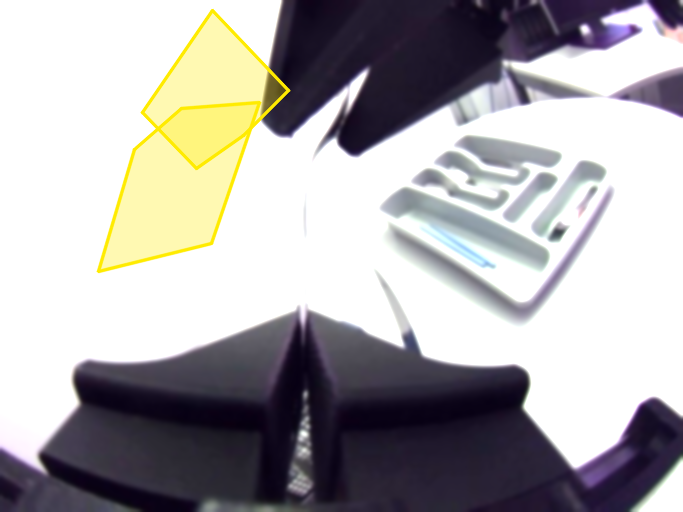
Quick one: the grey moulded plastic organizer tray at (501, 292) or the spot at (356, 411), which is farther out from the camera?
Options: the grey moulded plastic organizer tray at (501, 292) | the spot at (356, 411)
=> the grey moulded plastic organizer tray at (501, 292)
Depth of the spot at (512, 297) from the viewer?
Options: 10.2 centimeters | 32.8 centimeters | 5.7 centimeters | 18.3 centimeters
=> 32.8 centimeters
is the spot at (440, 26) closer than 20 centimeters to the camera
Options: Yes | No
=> Yes
